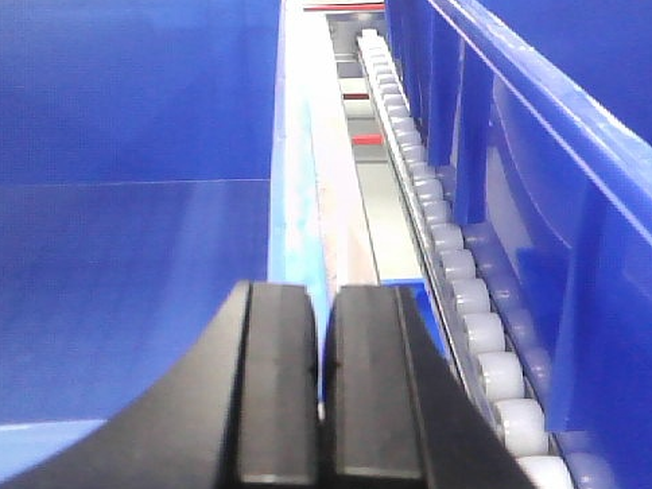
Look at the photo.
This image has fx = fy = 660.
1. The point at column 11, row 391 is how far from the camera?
The depth is 36.5cm.
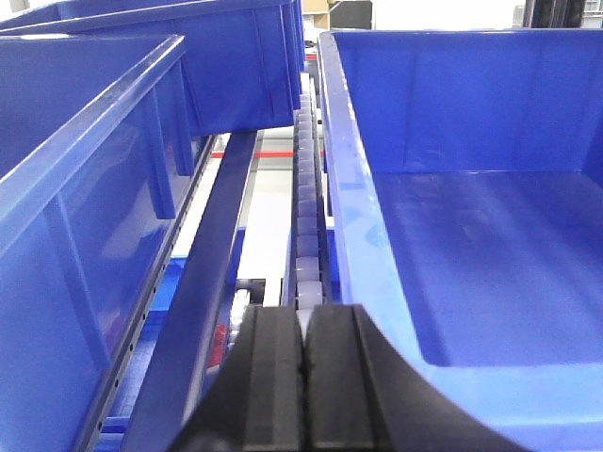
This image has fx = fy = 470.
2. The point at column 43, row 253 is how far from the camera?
The depth is 24.4cm.
